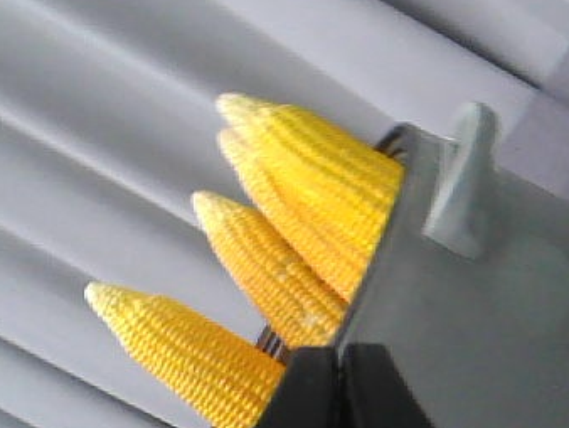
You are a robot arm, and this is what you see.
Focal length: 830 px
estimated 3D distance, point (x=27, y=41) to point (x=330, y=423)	79.9 cm.
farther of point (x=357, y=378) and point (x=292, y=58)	Point (x=292, y=58).
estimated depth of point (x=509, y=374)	30.7 cm.
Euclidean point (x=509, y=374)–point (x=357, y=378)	22.1 cm.
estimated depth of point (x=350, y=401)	9.8 cm.
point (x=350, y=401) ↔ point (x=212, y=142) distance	75.0 cm.
